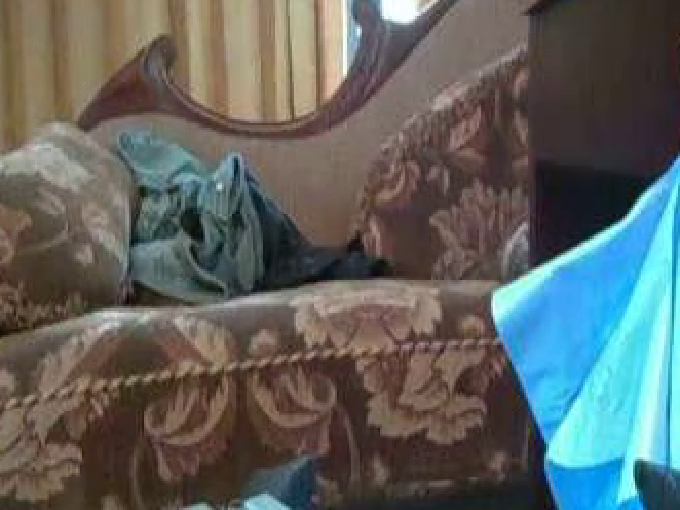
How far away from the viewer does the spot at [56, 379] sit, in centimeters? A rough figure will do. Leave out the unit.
106

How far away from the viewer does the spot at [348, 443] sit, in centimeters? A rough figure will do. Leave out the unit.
103

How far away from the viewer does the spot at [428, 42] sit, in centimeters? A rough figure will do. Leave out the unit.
194

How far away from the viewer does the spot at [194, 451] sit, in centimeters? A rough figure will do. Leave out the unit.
104

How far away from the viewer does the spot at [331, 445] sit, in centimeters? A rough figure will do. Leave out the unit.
102

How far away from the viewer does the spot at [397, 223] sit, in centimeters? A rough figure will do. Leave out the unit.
162

